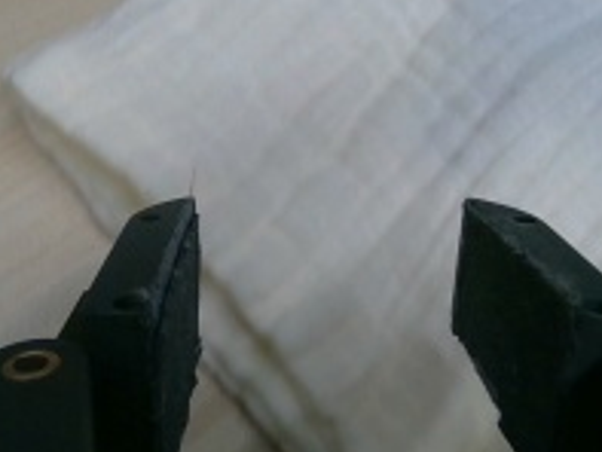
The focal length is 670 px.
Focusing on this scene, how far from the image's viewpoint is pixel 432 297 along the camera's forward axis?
134 millimetres

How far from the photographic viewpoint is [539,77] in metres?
0.163

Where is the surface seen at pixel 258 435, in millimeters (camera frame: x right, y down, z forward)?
(-8, 37, 119)

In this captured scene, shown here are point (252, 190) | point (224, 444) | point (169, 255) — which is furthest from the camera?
point (252, 190)

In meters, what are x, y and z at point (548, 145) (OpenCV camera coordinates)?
(0.057, -0.019, 0.154)

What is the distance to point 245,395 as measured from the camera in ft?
0.398

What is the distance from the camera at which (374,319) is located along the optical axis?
0.131 m

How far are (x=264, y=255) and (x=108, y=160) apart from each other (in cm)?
3.9

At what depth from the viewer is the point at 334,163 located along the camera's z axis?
5.73 inches

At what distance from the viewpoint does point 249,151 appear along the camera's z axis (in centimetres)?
14.4

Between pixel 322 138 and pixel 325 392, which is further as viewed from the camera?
pixel 322 138

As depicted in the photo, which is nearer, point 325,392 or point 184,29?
point 325,392

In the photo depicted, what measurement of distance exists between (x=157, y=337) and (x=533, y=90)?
123 mm

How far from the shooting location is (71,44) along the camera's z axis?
152 millimetres

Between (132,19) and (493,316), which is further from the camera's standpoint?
(132,19)

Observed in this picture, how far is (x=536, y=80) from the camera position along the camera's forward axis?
0.163 metres

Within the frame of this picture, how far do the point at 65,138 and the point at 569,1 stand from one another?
0.438 feet

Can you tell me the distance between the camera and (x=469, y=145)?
0.152 metres

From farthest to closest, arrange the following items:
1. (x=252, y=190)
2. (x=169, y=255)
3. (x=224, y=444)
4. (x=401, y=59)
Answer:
(x=401, y=59)
(x=252, y=190)
(x=224, y=444)
(x=169, y=255)

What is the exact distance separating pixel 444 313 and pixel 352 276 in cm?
1.9

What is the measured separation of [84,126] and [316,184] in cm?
5.2

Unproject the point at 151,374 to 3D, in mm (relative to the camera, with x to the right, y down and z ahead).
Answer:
(-16, 16, 70)

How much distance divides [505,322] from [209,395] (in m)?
0.058
